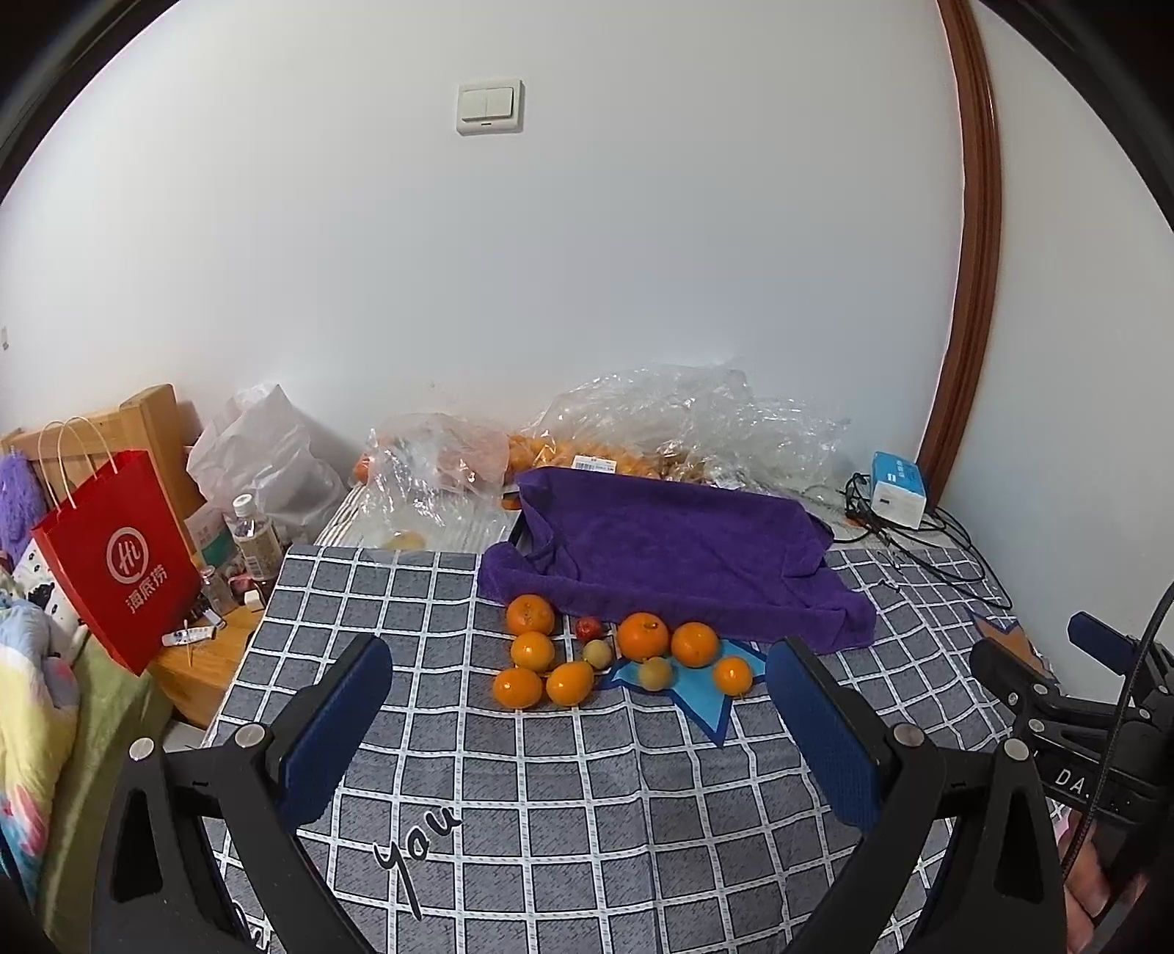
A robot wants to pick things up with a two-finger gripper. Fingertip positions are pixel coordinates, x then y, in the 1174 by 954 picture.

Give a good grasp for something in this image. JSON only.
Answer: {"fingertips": [[695, 682], [764, 676]]}

